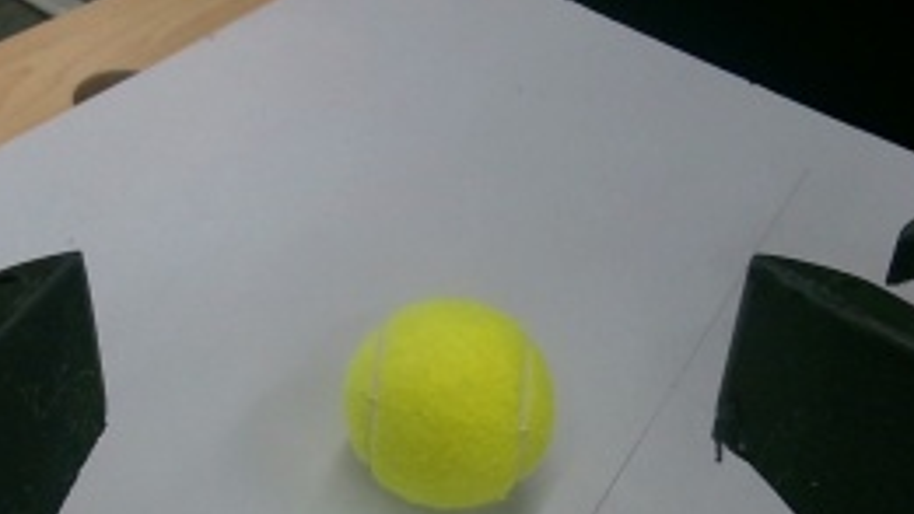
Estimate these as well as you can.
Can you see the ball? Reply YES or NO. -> YES
